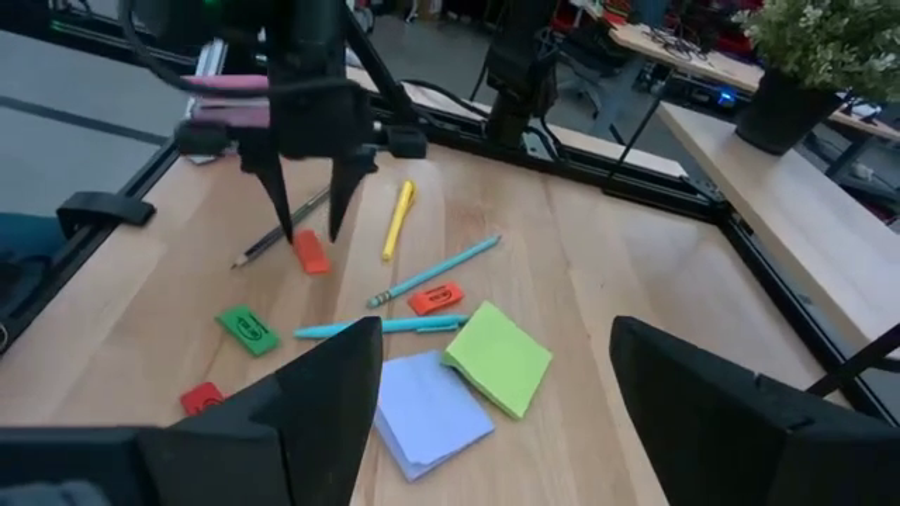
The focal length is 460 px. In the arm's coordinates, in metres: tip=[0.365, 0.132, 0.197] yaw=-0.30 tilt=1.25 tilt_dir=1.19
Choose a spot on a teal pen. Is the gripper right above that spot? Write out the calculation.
Teal pen: pixel (447, 322)
Going straight down, the gripper lands: below the image
Gap right in the image ≈ 0.038 m
Gap up in the image ≈ 0.188 m
Image right, in the arm's axes = (cos(yaw), sin(yaw)) = (cos(-0.30), sin(-0.30)) = (0.955, -0.296)
Image up, in the arm's axes = (-sin(yaw), cos(yaw)) = (0.296, 0.955)
Move = gap right × image right + gap up × image up = 0.038 × (0.955, -0.296) + 0.188 × (0.296, 0.955) = (0.092, 0.168) m
Goal = tip + move = (0.365, 0.132) + (0.092, 0.168) = (0.457, 0.300) m
Length of the move = √(0.092² + 0.168²) = 0.192 m
Lined up (within 0.02 m)? 0.192 ≥ 0.02, so no
